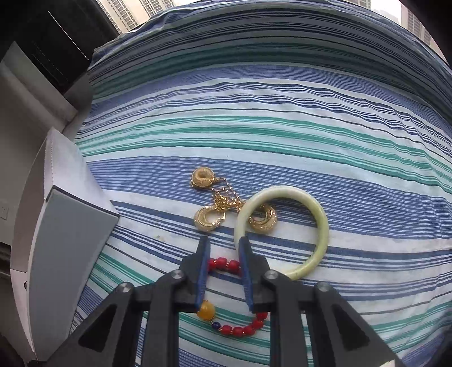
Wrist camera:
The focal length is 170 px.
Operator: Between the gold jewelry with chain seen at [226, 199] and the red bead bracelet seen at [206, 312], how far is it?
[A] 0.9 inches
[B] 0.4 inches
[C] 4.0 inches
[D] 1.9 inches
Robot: C
